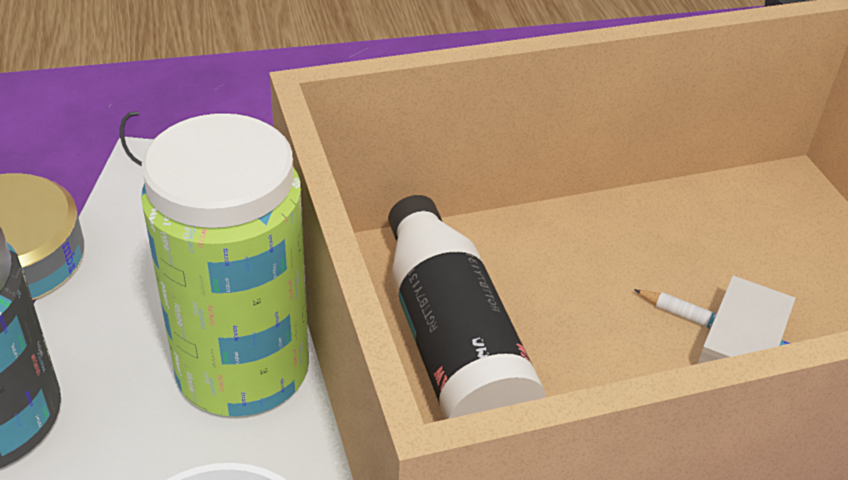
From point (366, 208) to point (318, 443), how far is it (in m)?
0.161

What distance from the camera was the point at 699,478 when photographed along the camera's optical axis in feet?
1.534

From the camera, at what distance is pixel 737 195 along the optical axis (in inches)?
27.17

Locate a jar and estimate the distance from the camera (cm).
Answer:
(228,261), 46.3 cm

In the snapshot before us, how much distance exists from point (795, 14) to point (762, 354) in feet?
0.939

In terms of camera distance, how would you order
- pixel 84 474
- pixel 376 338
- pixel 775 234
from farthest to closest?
pixel 775 234, pixel 84 474, pixel 376 338

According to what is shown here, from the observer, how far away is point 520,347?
20.80 inches

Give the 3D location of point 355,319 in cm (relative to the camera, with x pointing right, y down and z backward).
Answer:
(-2.9, 3.3, -43.8)

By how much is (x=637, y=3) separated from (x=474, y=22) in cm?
35.9

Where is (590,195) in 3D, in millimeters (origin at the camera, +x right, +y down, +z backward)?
(109, -29, -684)

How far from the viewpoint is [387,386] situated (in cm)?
41.3

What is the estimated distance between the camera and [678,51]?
2.051 feet

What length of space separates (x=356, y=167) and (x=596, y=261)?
158 mm

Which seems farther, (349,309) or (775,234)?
(775,234)

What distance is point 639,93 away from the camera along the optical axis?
0.639 metres

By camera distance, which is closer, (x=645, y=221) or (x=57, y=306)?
(x=57, y=306)

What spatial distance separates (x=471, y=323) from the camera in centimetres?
52.8

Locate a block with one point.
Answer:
[747,321]

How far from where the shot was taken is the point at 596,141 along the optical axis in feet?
2.153
